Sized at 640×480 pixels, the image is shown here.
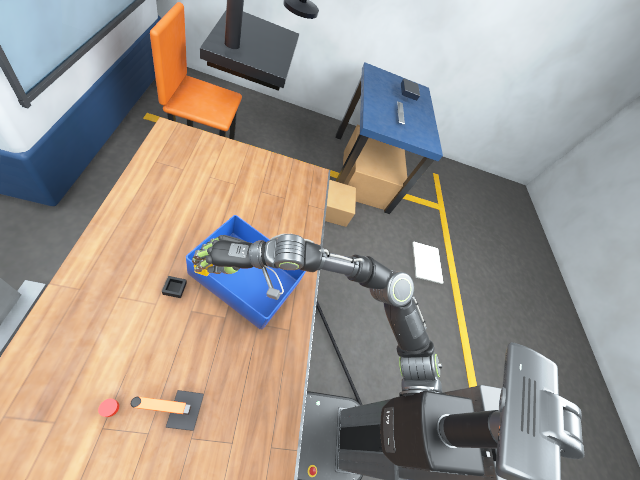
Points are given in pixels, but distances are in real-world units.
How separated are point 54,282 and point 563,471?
3127 millimetres

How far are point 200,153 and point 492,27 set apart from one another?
2.721 metres

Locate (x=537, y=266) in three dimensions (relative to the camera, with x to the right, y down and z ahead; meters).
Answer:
(2.266, 0.276, 3.180)

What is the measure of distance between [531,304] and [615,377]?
807 millimetres

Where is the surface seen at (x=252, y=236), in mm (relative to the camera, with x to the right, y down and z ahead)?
(-273, -14, 1234)

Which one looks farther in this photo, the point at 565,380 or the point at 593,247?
the point at 593,247

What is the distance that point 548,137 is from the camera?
339.3 cm

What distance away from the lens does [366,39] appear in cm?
276.6

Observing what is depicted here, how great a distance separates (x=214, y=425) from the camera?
0.933m

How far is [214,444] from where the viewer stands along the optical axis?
35.80 inches

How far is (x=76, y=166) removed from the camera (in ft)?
6.740

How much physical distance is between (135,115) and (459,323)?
3.199 m

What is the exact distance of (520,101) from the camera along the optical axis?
121.85 inches

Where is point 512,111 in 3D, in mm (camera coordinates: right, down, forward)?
(2011, -1342, 3188)

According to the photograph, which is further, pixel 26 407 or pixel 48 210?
pixel 48 210

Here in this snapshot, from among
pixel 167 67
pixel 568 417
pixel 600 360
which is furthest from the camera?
pixel 600 360

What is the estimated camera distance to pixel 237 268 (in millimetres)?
695

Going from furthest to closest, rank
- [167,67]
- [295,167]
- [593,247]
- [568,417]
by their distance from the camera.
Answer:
1. [593,247]
2. [167,67]
3. [295,167]
4. [568,417]

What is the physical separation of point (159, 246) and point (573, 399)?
3184mm

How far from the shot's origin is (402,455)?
2.495 feet

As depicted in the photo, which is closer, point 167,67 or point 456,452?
point 456,452

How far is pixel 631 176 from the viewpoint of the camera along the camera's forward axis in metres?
2.836

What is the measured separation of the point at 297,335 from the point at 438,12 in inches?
112.90
